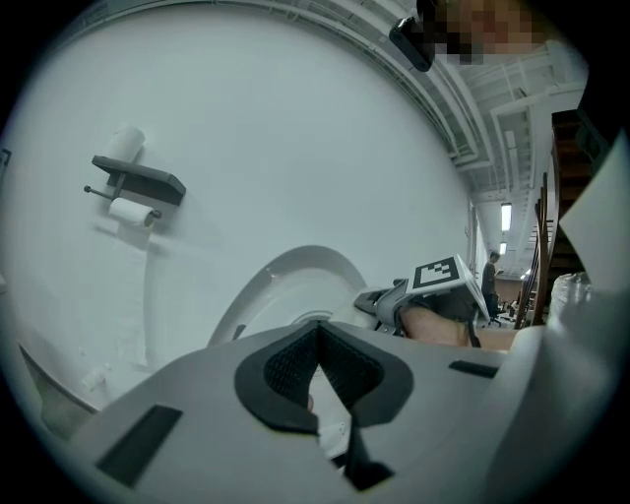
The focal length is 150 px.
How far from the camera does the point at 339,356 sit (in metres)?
0.081

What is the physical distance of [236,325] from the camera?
201 mm

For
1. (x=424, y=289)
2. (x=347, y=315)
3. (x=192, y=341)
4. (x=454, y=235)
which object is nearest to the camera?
(x=424, y=289)

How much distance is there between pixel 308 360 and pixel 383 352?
0.186 ft

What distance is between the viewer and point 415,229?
73.7cm

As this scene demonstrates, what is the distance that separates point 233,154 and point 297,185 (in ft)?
0.680

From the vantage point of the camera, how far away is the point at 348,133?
20.40 inches

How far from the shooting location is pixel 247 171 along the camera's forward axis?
1.174 ft

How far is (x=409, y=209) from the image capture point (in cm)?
70.1

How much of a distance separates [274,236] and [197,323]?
1.033ft

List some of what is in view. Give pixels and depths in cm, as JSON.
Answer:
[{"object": "seat", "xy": [281, 285], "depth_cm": 26.2}]

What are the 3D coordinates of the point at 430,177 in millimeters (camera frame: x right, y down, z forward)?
(846, -552, 874)

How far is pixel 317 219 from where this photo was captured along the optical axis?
1.499 feet

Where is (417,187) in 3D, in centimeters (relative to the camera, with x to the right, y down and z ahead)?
(61.8, -39.4, 76.2)

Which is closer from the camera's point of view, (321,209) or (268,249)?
(268,249)

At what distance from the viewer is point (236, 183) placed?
13.68 inches

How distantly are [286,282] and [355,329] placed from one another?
0.194 meters

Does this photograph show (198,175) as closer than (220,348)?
No
